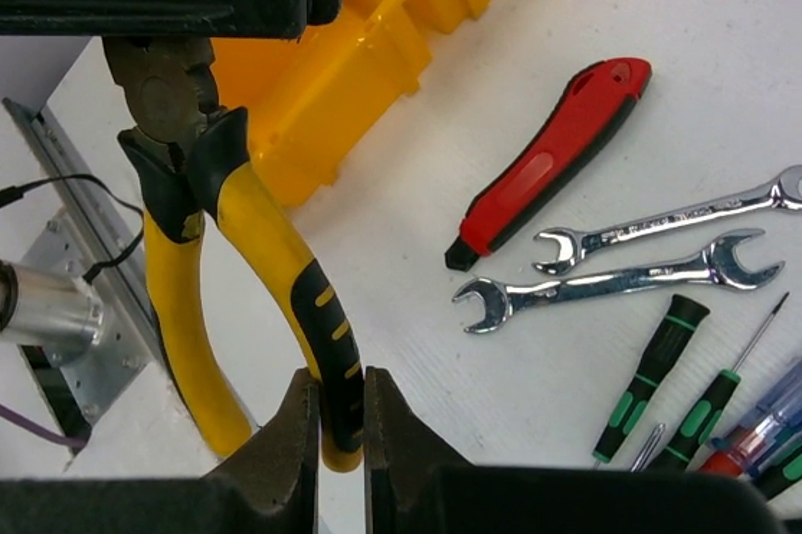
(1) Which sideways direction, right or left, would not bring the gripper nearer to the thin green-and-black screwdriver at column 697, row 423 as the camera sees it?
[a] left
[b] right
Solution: [a]
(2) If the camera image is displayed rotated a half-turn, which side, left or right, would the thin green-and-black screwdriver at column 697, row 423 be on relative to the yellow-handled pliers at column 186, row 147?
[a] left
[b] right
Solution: [a]
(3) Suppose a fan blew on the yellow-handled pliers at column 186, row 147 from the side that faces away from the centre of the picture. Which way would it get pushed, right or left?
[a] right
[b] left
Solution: [a]
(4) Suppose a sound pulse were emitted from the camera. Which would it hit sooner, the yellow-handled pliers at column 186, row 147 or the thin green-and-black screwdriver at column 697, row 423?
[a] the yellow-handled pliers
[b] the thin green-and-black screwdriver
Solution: [a]
